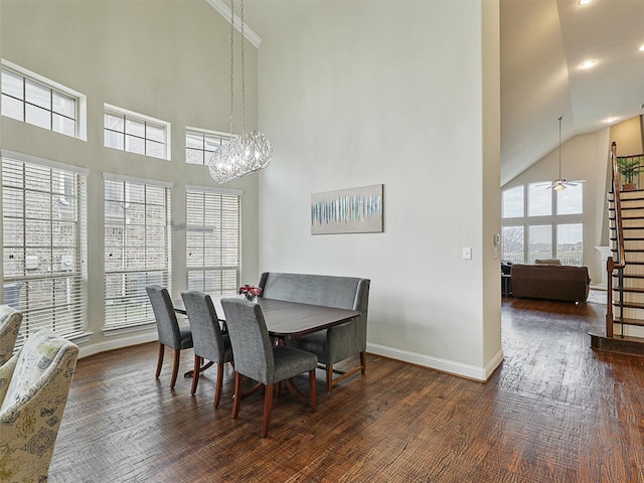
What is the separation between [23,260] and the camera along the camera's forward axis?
139 inches

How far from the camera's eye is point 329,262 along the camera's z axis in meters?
4.68

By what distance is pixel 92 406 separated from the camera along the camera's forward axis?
2.84 metres

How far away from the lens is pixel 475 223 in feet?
11.2

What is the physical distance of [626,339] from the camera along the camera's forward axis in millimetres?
4176

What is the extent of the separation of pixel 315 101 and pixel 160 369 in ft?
12.6

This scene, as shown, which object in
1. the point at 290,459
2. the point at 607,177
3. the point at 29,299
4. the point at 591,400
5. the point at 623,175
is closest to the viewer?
the point at 290,459

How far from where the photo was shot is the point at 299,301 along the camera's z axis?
4.05 m

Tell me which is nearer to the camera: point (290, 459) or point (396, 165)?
point (290, 459)

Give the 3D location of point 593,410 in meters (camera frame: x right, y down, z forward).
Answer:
(2.15, 1.33, 2.76)

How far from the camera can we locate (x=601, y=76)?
22.7 feet

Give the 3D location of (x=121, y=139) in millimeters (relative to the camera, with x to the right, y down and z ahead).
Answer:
(-2571, -1308, 4457)

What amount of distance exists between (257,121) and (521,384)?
16.8 feet

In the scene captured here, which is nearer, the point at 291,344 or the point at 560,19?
the point at 291,344

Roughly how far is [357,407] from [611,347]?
3.52 meters

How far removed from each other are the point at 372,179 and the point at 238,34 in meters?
3.49

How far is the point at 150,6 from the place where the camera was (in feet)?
15.1

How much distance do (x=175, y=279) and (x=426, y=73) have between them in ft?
13.5

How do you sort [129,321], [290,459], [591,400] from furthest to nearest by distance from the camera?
[129,321], [591,400], [290,459]

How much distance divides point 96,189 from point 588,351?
6251 mm

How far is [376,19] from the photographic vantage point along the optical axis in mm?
4164

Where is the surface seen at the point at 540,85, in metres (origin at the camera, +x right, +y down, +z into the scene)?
(4.10, -2.93, 6.53)

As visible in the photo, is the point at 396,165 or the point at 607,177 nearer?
the point at 396,165
